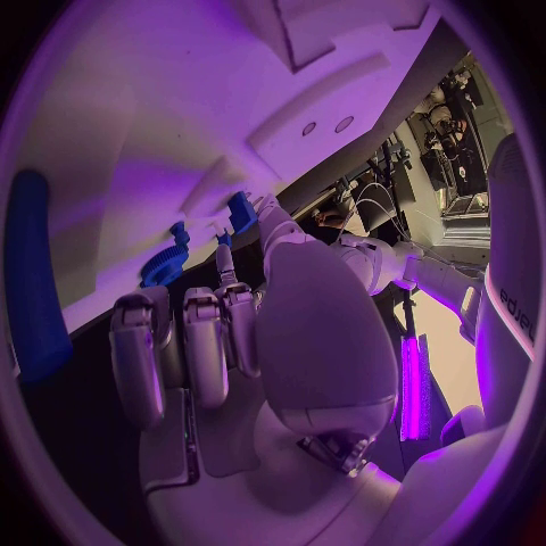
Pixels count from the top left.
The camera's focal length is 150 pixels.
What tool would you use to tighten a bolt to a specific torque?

A torque wrench

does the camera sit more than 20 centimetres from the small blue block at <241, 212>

no

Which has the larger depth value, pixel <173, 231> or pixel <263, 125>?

pixel <173, 231>

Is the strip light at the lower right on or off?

On, glowing purple

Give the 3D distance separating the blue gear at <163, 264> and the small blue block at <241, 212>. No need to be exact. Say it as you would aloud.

ten centimetres

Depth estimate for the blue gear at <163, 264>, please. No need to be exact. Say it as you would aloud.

fourteen centimetres

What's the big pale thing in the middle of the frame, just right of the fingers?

It looks like a smooth, rounded part of the robot's hand, probably the thumb.

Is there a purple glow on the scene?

Yes, purple light tints much of the view.

